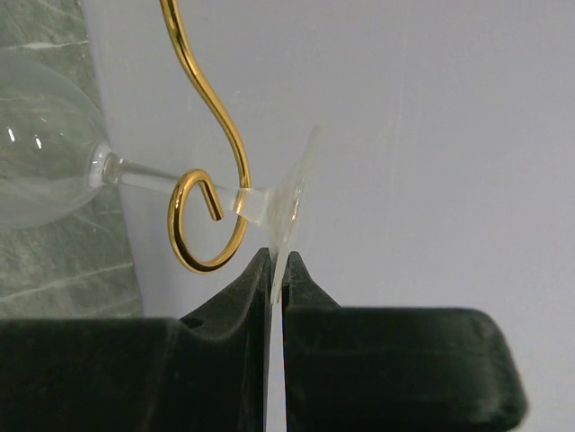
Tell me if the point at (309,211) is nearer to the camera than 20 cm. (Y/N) N.
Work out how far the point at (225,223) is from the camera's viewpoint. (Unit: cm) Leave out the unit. 35.1
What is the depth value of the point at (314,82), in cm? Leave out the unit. 27.0
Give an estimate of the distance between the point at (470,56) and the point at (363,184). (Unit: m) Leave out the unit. 0.113
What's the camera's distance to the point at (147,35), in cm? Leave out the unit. 31.4
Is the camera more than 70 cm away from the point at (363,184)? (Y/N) N.
